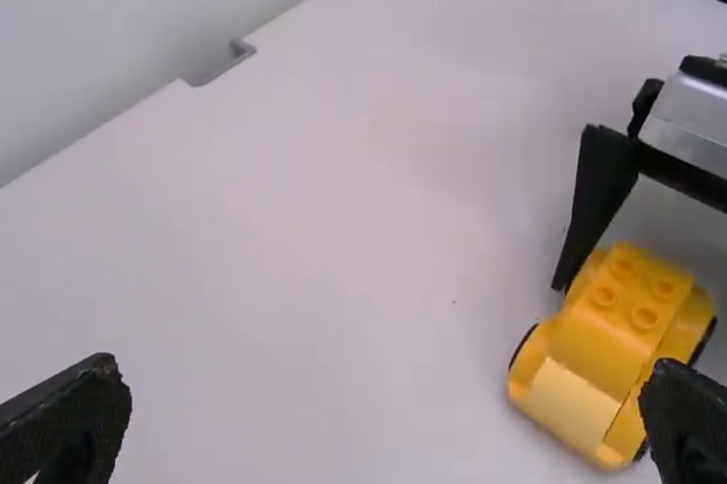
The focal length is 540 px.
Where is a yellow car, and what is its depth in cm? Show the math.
Location: (608, 347)
Edge pixels: (557, 437), (663, 259)
Size in pixels = √((663 - 557)² + (437 - 259)²) = 207 px
Real size ≈ 8.6 cm
Depth = focal length × real size / size in pixels = 540 × 8.6 / 207 = 22.4 cm
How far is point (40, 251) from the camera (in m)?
0.349
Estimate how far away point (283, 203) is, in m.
0.345
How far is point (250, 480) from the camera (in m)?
0.236
